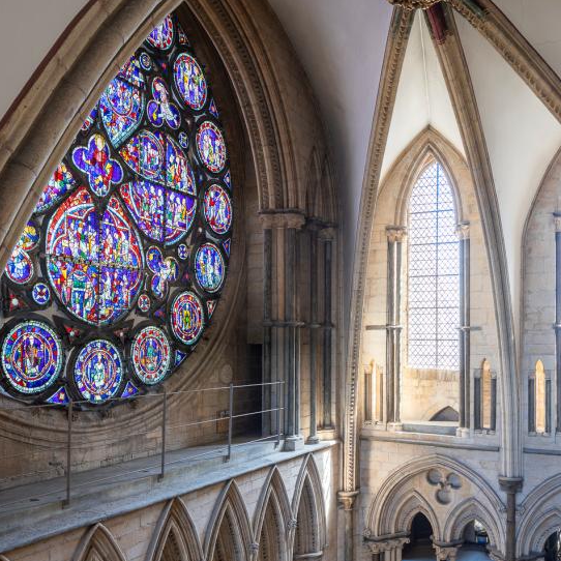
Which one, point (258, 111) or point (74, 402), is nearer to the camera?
point (74, 402)

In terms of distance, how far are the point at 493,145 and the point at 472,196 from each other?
1.12 m

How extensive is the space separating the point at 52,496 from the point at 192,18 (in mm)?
5621

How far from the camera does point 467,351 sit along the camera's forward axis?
33.9ft

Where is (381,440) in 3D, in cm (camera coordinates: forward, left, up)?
(1067, -135, -214)

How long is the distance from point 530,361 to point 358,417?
236 cm

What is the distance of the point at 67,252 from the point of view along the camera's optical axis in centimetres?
721

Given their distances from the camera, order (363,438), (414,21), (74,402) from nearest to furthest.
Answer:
(74,402) → (414,21) → (363,438)

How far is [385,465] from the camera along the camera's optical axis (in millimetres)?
10649

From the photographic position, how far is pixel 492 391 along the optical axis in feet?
33.3

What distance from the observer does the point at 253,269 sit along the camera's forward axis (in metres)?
9.97

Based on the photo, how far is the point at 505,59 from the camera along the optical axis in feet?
26.8

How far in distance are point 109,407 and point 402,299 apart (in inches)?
189

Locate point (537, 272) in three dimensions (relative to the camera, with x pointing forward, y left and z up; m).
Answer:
(10.27, -3.31, 0.10)

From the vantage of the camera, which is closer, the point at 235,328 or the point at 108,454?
the point at 108,454

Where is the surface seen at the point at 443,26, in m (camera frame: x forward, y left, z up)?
(8.35, -1.71, 2.66)

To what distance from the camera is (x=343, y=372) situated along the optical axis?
1029cm

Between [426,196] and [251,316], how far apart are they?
3.09 metres

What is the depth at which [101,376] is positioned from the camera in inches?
300

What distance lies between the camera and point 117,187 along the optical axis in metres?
7.89

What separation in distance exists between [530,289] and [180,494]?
18.3 ft

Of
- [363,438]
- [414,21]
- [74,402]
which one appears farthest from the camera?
[363,438]
